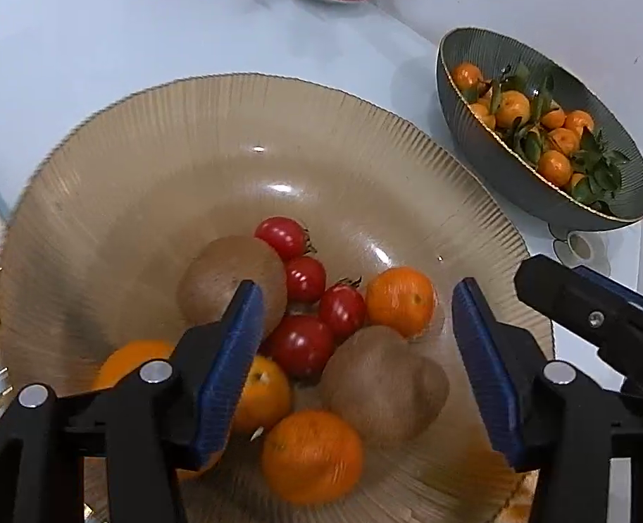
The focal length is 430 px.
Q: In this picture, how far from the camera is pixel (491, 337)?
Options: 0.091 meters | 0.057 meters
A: 0.091 meters
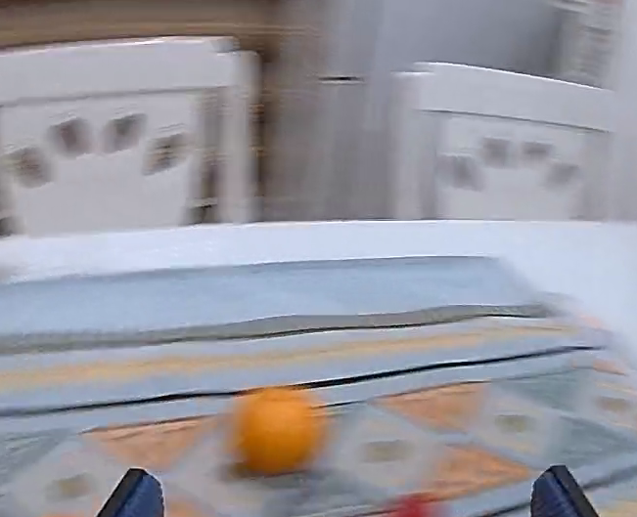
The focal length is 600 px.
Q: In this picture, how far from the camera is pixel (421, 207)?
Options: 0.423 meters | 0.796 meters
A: 0.796 meters
